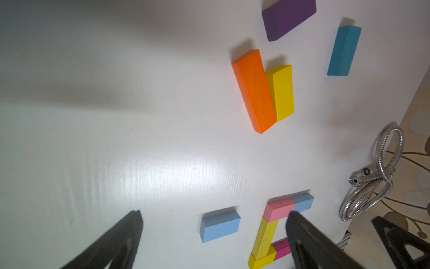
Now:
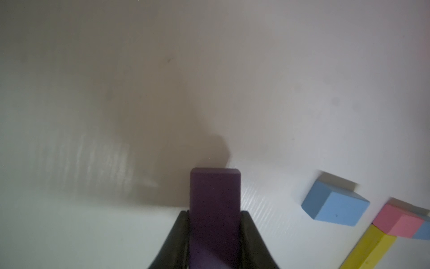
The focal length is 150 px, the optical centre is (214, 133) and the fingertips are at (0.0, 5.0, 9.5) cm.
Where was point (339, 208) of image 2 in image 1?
[218, 230]
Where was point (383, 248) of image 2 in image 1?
[272, 229]
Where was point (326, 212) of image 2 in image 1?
[209, 236]
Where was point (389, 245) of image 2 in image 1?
[275, 225]
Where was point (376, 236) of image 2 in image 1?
[265, 224]
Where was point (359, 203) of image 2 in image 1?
[231, 222]
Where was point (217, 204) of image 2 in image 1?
out of view
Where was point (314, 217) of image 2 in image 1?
[203, 241]
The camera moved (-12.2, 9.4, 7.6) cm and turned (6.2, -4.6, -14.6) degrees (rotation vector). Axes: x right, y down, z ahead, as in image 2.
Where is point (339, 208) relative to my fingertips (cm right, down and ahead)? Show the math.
In image 1: (218, 230)
Lens distortion: small
Without the rotation = (218, 230) rotated by (-6.2, 4.6, 14.6) degrees = (202, 254)
Disparity in x = 202 - 339 = -137 px
Pixels from centre = 202 - 214 = -12 px
Depth = (focal length × move right - pixels from centre × move ahead) / disparity = (150 × (-12.2) - (-12) × 7.6) / (-137) = (-1830 - (-91.2)) / (-137) = -1738.8 / (-137) = 12.7 cm
Right of the camera ≈ 10.6 cm
Down from the camera ≈ 5.9 cm
Offset = (right, down, depth) - fingertips = (10.6, 5.9, 12.7) - (0.0, 5.0, 9.5) = (10.6, 0.9, 3.2) cm
Would closing now pinch that exact spot? no
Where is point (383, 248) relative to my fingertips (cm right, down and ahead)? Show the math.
In image 1: (272, 229)
Lens distortion: small
Without the rotation = (272, 229) rotated by (-6.2, 4.6, 14.6) degrees = (260, 272)
Disparity in x = 260 - 383 = -123 px
Pixels from centre = 260 - 214 = 46 px
Depth = (focal length × move right - pixels from centre × move ahead) / disparity = (150 × (-12.2) - 46 × 7.6) / (-123) = (-1830 - 349.6) / (-123) = -2179.6 / (-123) = 17.7 cm
Right of the camera ≈ 20.0 cm
Down from the camera ≈ 12.7 cm
Offset = (right, down, depth) - fingertips = (20.0, 12.7, 17.7) - (0.0, 5.0, 9.5) = (20.0, 7.7, 8.2) cm
Would closing now pinch that exact spot? no
